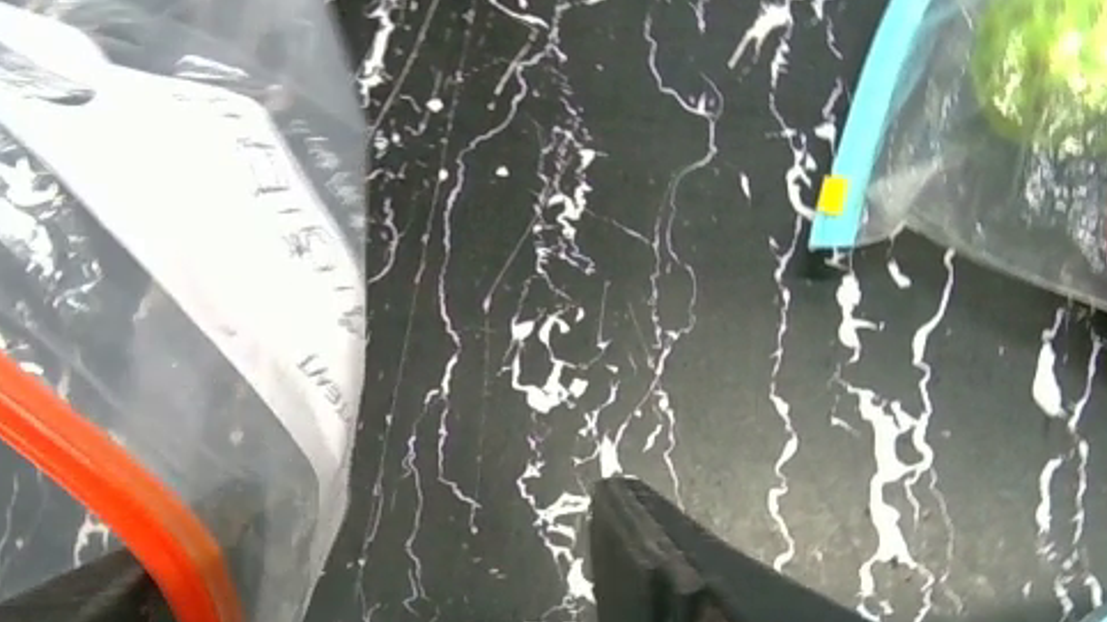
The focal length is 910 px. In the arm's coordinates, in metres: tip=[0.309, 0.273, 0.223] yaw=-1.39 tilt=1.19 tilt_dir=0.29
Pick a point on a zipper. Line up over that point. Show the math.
Zipper: at (177, 570)
Going straight down, the gripper lands at: (592, 591)
Error right in the picture ≈ -0.013 m
Error up in the picture ≈ -0.017 m, after correcting for the viewing angle (in raw pixels, the point is above the landing spot)
Picture right, in the arm's axes = (cos(yaw), sin(yaw)) = (cos(-1.39), sin(-1.39)) = (0.180, -0.984)
Picture up, in the arm's axes = (-sin(yaw), cos(yaw)) = (0.984, 0.180)
Move = error right · picture right + error up · picture up = -0.013 · (0.180, -0.984) + (-0.017) · (0.984, 0.180) = (-0.019, 0.010) m
New position = tip + move = (0.309, 0.273) + (-0.019, 0.010) = (0.290, 0.283) m
Distance to move = √((-0.019)² + 0.010²) = 0.021 m
Lined up before the move (within 0.02 m)? 0.021 ≥ 0.02, so no
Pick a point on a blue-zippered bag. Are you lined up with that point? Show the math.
Blue-zippered bag: at (1062, 42)
Going straight down, the gripper lands at: (592, 591)
Error right in the picture ≈ 0.168 m
Error up in the picture ≈ 0.161 m
Picture right, in the arm's axes = (cos(yaw), sin(yaw)) = (cos(-1.39), sin(-1.39)) = (0.180, -0.984)
Picture up, in the arm's axes = (-sin(yaw), cos(yaw)) = (0.984, 0.180)
Move = error right · picture right + error up · picture up = 0.168 · (0.180, -0.984) + 0.161 · (0.984, 0.180) = (0.189, -0.136) m
New position = tip + move = (0.309, 0.273) + (0.189, -0.136) = (0.498, 0.137) m
Distance to move = √(0.189² + (-0.136)²) = 0.233 m
Lined up (within 0.02 m)? 0.233 ≥ 0.02, so no
